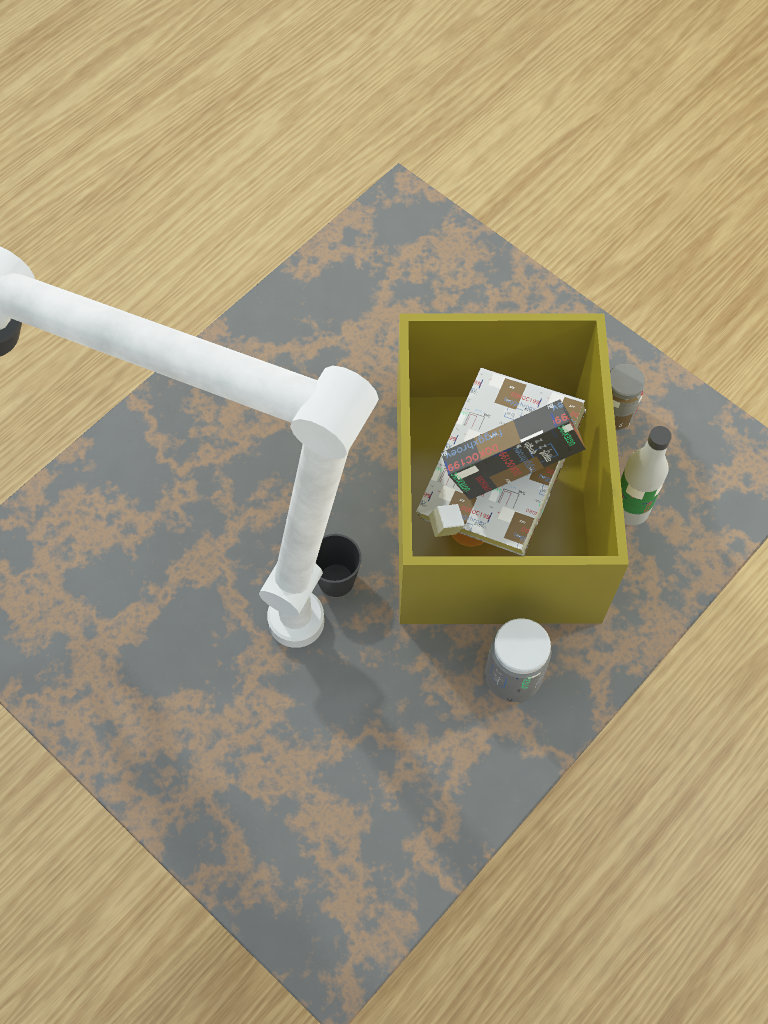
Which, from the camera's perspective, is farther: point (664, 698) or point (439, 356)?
point (664, 698)

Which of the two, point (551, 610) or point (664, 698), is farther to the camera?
point (664, 698)

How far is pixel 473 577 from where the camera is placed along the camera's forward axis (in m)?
1.748

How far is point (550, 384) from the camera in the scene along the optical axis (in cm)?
204.0

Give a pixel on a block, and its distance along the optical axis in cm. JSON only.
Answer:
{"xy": [446, 520], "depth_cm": 178.3}

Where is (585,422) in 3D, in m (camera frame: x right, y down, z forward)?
(0.309, -0.137, 1.978)

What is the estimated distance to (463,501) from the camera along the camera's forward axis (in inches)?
72.05

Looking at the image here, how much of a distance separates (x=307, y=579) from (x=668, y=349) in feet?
5.856

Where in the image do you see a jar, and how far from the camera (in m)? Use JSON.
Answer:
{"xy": [626, 393], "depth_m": 1.958}

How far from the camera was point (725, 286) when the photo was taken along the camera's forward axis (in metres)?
3.299

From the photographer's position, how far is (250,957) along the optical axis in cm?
258.0

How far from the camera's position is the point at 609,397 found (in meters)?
1.824

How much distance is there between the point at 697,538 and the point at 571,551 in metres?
0.197

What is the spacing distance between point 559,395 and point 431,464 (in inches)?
10.32

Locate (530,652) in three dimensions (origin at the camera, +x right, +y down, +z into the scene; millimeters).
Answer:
(199, 191, 1748)

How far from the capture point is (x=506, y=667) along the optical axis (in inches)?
68.77

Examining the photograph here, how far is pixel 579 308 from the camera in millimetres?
2153

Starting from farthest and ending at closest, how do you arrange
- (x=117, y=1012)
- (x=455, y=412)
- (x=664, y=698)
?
(x=664, y=698) > (x=117, y=1012) > (x=455, y=412)

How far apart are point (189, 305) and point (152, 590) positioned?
1485 mm
